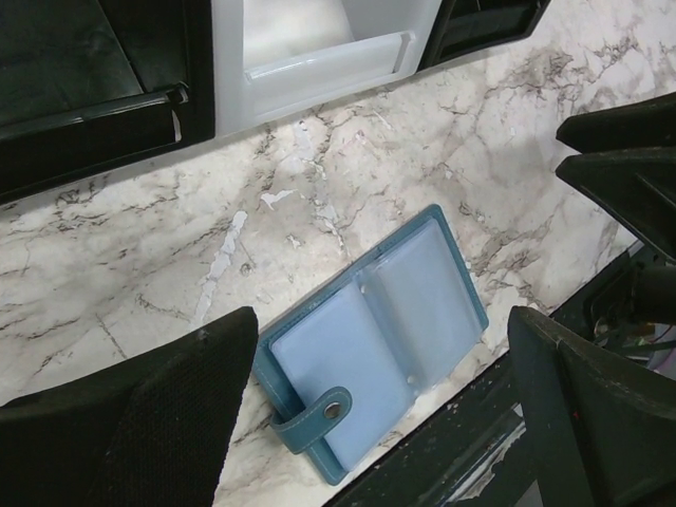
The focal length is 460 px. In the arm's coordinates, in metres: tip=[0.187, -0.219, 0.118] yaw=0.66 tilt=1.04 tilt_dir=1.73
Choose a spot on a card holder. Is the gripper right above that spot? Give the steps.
Card holder: at (376, 337)
Where the gripper would land: (250, 292)
Gap right in the image: about 0.072 m
Gap up in the image: about -0.030 m
Image right, in the arm's axes = (cos(yaw), sin(yaw)) = (cos(0.66), sin(0.66)) = (0.790, 0.613)
Image up, in the arm's axes = (-sin(yaw), cos(yaw)) = (-0.613, 0.790)
Move = gap right * image right + gap up * image up = 0.072 * (0.790, 0.613) + (-0.030) * (-0.613, 0.790) = (0.075, 0.020) m
Target = tip + move = (0.187, -0.219) + (0.075, 0.020) = (0.262, -0.199) m
Distance to move = sqrt(0.075^2 + 0.020^2) = 0.078 m
Lined up (within 0.02 m)? 0.078 >= 0.02, so no
